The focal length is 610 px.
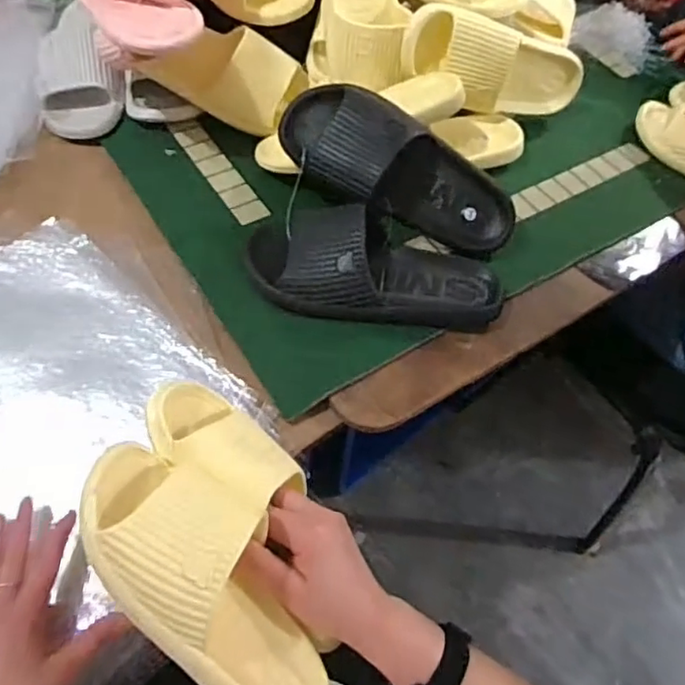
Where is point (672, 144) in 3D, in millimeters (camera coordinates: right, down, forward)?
(457, -275, 844)

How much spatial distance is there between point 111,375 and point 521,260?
0.491 meters

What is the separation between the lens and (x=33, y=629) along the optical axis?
1.467 ft

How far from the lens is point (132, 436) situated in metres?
0.556

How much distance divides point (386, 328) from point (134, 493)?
1.036 feet

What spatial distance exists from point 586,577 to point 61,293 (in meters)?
1.172

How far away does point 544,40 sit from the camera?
0.855 meters

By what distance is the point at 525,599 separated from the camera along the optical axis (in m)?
1.252

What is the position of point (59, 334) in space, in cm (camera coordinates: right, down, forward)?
(-28.7, -0.8, 61.8)

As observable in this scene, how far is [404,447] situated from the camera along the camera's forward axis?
1.259 m

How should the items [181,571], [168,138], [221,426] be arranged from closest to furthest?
1. [181,571]
2. [221,426]
3. [168,138]

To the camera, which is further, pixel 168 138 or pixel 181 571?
pixel 168 138

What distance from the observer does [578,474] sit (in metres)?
1.307

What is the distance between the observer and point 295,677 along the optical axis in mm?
443

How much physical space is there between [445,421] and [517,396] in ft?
0.547

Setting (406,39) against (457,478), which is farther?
(457,478)

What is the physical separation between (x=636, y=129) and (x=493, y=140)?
24.5cm

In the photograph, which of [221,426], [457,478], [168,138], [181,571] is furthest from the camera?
[457,478]

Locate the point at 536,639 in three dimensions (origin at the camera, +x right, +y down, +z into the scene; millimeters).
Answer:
(377, 578, 1185)

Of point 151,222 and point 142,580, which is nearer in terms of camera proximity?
point 142,580

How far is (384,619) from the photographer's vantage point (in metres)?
0.456

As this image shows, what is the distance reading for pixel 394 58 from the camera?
76.3cm

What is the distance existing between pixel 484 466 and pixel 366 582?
2.945 feet
